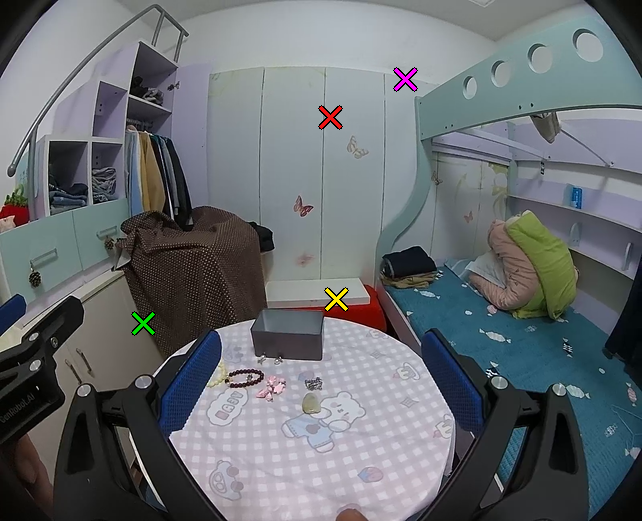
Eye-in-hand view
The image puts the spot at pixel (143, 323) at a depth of eight hundred ninety-nine millimetres.
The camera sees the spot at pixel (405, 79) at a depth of one thousand two hundred eighty-five millimetres.
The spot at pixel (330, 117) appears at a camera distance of one thousand three hundred sixty-five millimetres.
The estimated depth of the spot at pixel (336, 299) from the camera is one thousand four hundred three millimetres.
